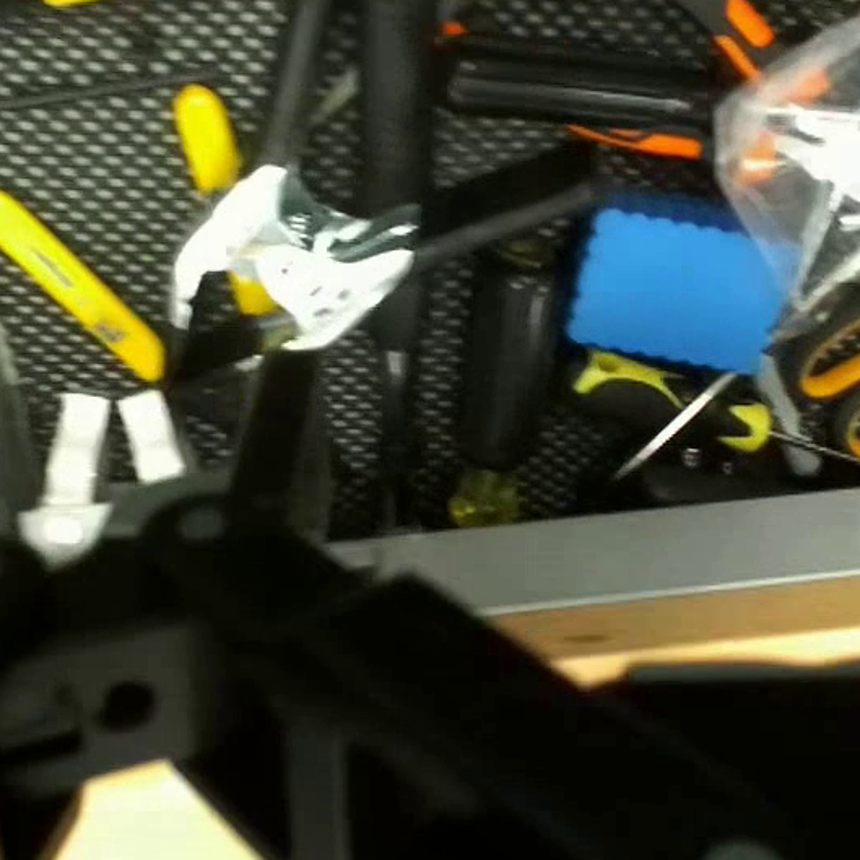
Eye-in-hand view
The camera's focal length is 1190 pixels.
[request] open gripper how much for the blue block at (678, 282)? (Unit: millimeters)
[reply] 72 millimeters.
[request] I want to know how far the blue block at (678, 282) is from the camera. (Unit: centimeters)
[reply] 39.0 centimeters.
